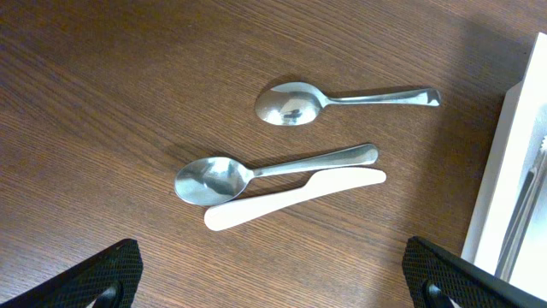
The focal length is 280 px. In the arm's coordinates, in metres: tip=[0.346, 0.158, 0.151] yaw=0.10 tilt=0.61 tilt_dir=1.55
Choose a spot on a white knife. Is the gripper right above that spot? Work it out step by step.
White knife: pixel (226, 215)
Where the gripper would land: (259, 218)
Gap right in the image ≈ -0.029 m
Gap up in the image ≈ 0.003 m
Image right, in the arm's axes = (cos(yaw), sin(yaw)) = (cos(0.10), sin(0.10)) = (0.995, 0.100)
Image up, in the arm's axes = (-sin(yaw), cos(yaw)) = (-0.100, 0.995)
Move = gap right × image right + gap up × image up = -0.029 × (0.995, 0.100) + 0.003 × (-0.100, 0.995) = (-0.029, 0.000) m
New position = tip + move = (0.346, 0.158) + (-0.029, 0.000) = (0.317, 0.158) m
Distance to move = √((-0.029)² + 0.000²) = 0.029 m
Lined up (within 0.02 m)? 0.029 ≥ 0.02, so no
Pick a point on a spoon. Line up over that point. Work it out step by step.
Spoon: pixel (291, 103)
Where the gripper would land: (259, 218)
Gap right in the image ≈ 0.030 m
Gap up in the image ≈ 0.107 m
Image right, in the arm's axes = (cos(yaw), sin(yaw)) = (cos(0.10), sin(0.10)) = (0.995, 0.100)
Image up, in the arm's axes = (-sin(yaw), cos(yaw)) = (-0.100, 0.995)
Move = gap right × image right + gap up × image up = 0.030 × (0.995, 0.100) + 0.107 × (-0.100, 0.995) = (0.019, 0.109) m
New position = tip + move = (0.346, 0.158) + (0.019, 0.109) = (0.365, 0.267) m
Distance to move = √(0.019² + 0.109²) = 0.111 m
Lined up to begin with (within 0.02 m)? 0.111 ≥ 0.02, so no
